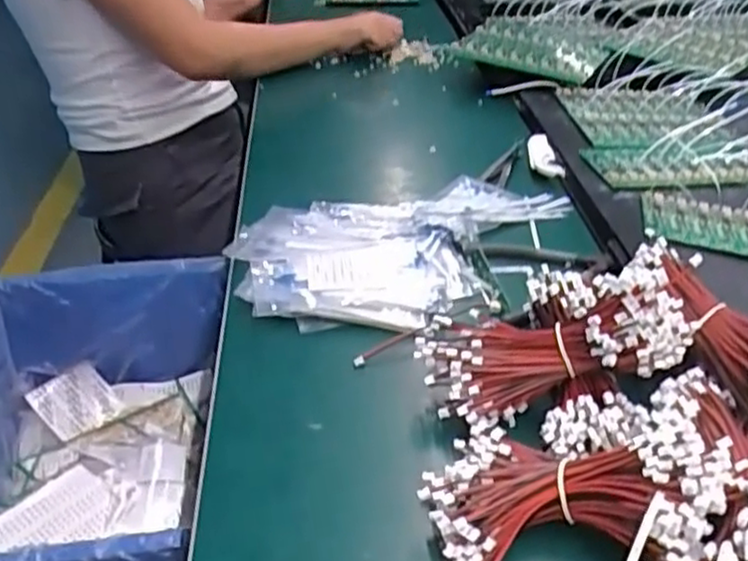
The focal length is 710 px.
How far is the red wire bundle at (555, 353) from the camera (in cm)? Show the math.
Opposite edges: (425, 381), (691, 342)
Physical size ≈ 18.6 cm
Size in the image = √((691 - 425)² + (381 - 342)²) = 269 px
Depth = focal length · physical size / size in the image = 710 · 18.6 / 269 = 49.1 cm
